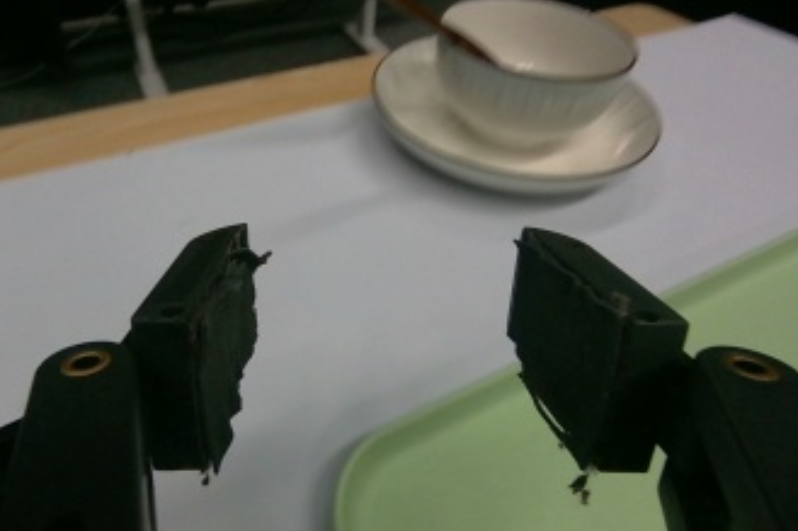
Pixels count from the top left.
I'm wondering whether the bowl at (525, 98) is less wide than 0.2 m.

Yep.

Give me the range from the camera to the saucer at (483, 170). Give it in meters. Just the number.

0.284

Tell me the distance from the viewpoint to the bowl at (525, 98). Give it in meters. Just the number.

0.283

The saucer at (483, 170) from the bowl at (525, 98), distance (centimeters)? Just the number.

4.5

